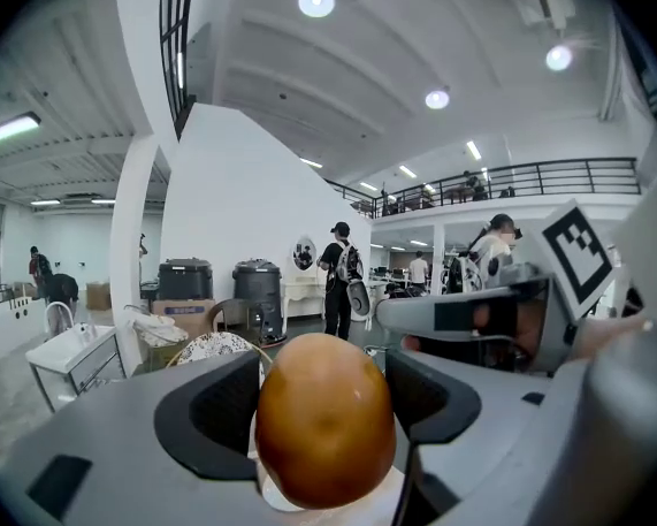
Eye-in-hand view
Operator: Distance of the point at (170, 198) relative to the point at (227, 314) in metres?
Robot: 1.81 meters.
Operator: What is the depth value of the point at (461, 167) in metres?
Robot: 5.71 meters.
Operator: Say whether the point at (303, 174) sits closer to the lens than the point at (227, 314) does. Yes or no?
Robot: No.
